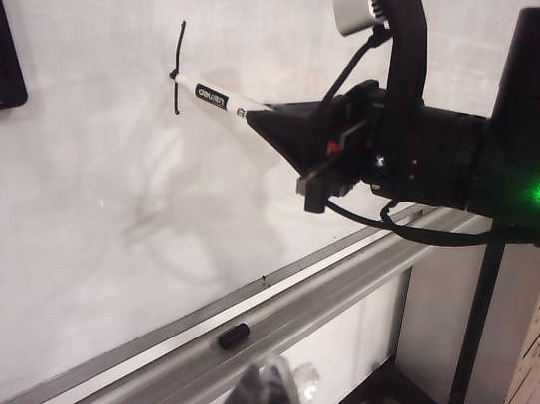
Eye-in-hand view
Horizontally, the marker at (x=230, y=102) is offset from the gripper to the left.
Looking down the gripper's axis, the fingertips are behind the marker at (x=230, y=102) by twenty-six centimetres.
